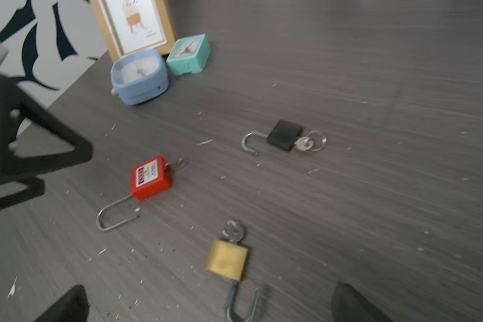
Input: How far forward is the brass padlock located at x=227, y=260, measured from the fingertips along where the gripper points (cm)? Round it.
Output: 10 cm.
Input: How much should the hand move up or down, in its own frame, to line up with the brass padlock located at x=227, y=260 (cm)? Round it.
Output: Down 10 cm.
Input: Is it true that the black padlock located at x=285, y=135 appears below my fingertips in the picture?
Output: No.
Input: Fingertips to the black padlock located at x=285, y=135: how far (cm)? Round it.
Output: 22 cm.
